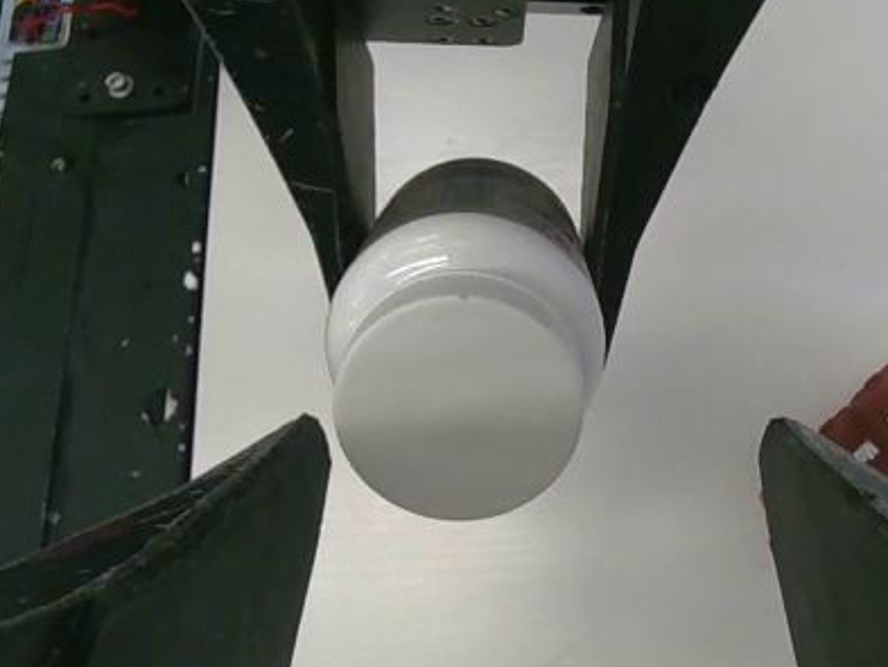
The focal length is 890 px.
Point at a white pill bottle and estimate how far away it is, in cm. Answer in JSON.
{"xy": [464, 326], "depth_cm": 13.3}
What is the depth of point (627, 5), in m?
0.16
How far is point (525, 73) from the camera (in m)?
0.47
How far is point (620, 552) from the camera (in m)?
0.39
